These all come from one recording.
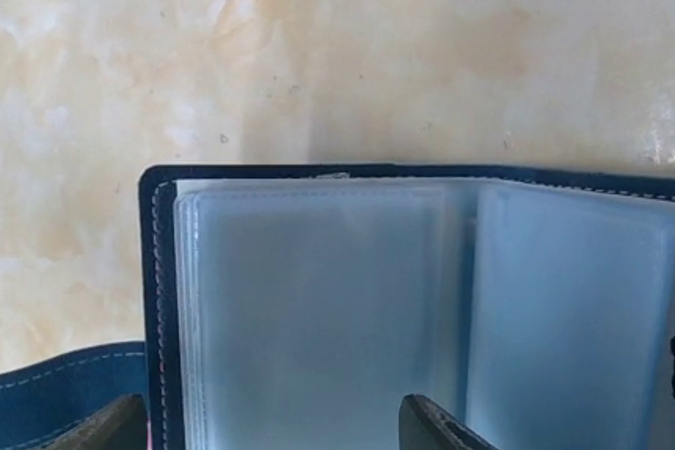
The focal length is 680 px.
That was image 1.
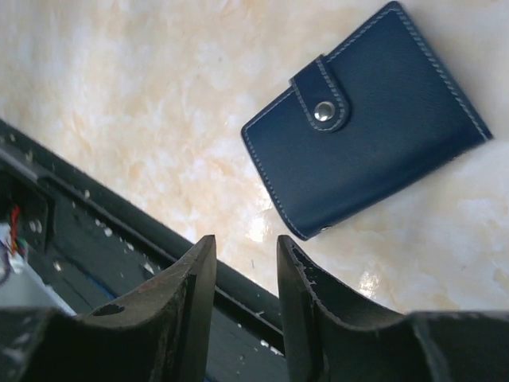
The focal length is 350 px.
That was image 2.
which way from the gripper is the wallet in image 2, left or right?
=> Right.
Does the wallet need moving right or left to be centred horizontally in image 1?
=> Left.
